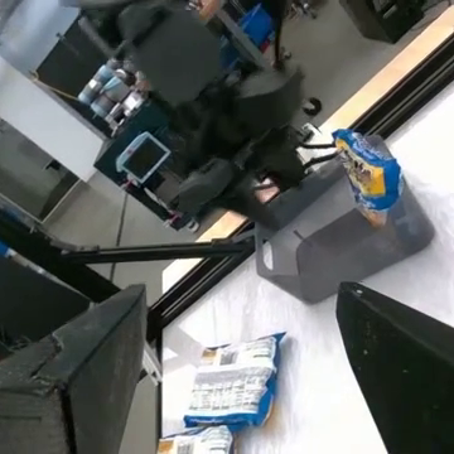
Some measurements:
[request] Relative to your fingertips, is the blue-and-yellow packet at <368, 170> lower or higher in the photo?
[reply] higher
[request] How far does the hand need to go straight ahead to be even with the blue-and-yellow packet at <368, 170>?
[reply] about 12.4 inches
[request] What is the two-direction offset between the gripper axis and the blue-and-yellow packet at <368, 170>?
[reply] right by 6.3 inches / down by 1.4 inches
